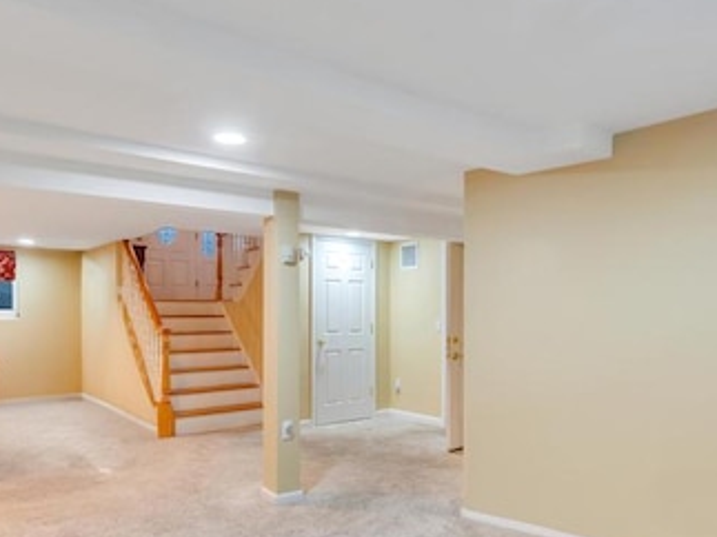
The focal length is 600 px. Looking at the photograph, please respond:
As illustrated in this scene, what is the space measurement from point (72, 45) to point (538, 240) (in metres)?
2.46

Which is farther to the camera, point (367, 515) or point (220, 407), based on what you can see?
point (220, 407)

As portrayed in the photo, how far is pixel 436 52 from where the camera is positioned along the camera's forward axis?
2.12 meters

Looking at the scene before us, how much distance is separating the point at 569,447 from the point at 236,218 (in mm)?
2926

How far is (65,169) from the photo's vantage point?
11.3 ft

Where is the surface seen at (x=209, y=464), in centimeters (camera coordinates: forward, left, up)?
(490, 122, -163)

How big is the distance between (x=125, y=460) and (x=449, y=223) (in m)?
3.45

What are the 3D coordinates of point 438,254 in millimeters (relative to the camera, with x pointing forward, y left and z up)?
(6594, -886, 136)

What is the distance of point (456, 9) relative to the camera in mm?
1832

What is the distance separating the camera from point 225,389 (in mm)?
6701

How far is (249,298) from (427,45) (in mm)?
5766

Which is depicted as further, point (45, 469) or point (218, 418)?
point (218, 418)

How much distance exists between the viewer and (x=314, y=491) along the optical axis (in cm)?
415

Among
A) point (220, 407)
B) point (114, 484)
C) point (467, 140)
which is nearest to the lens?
point (467, 140)

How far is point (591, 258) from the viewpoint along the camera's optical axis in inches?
124

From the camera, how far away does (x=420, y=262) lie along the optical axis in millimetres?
6805

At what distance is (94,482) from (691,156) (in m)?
4.43

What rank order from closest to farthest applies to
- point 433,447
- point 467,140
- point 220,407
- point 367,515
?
point 467,140 < point 367,515 < point 433,447 < point 220,407

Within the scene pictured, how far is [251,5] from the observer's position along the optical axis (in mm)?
1836

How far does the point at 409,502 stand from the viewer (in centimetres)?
388

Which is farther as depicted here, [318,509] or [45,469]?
[45,469]

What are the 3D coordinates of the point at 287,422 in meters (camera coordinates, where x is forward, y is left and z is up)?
(4.00, 0.47, -1.05)

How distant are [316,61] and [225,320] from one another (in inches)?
239
